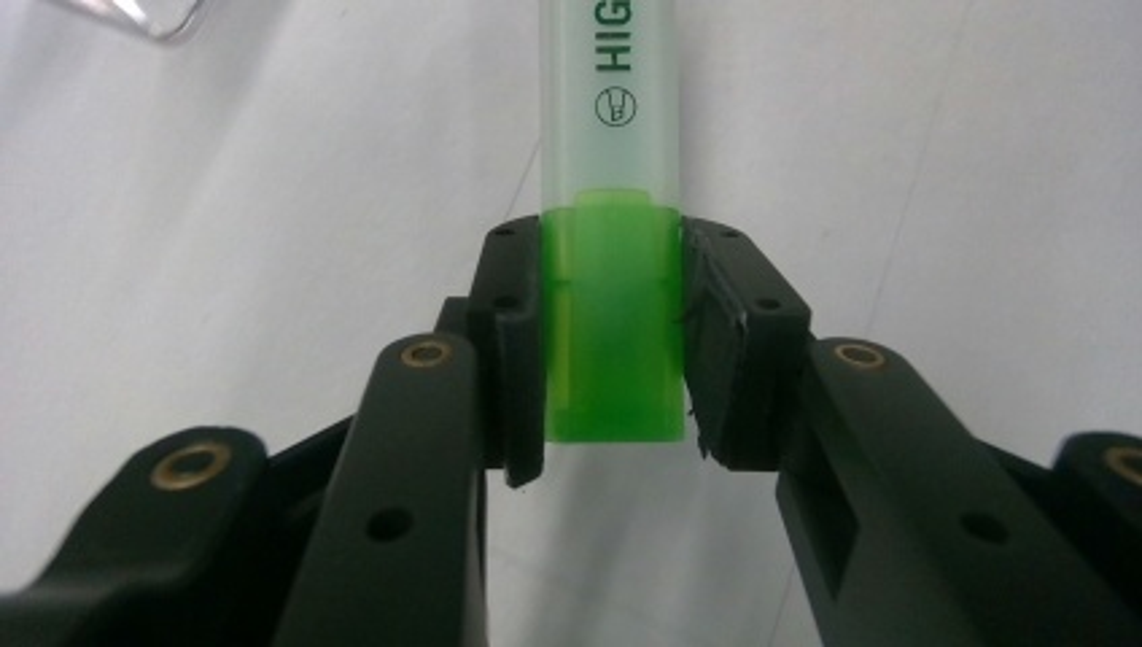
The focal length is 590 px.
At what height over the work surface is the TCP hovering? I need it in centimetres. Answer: The drop is 3.7 centimetres.
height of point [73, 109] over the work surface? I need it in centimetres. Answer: It's 0.0 centimetres up.
